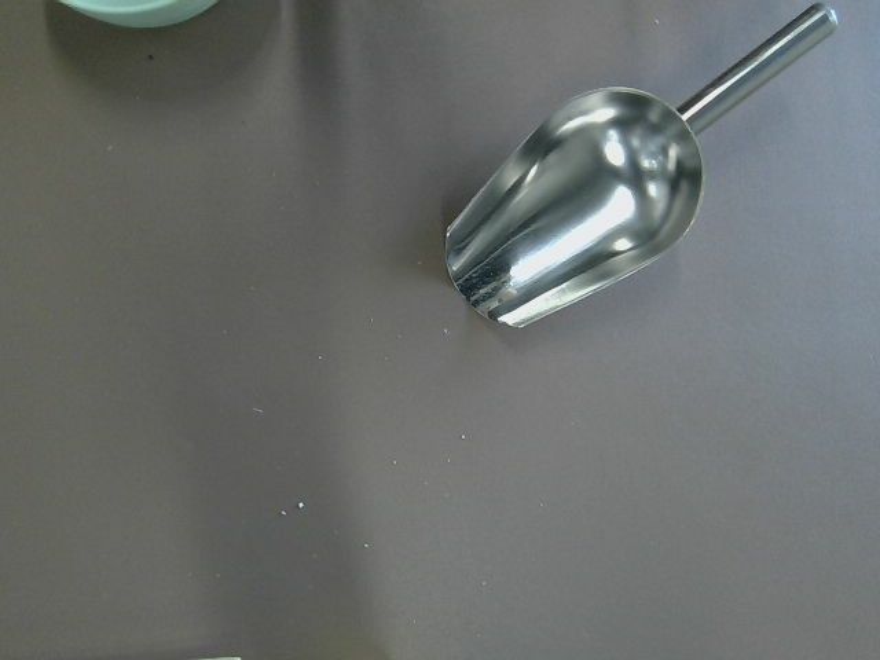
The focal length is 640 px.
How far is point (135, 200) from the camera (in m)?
0.371
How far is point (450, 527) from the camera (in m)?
0.376
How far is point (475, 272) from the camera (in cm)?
36.8
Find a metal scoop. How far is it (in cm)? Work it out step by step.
Position in the image: (597, 193)
Endpoints: (473, 304), (774, 34)
Apparent size = sqrt((774 - 473)^2 + (304 - 34)^2) = 404 px
Actual size ≈ 22.3 cm
Distance = focal length * actual size / apparent size = 640 * 22.3 / 404 = 35.3 cm
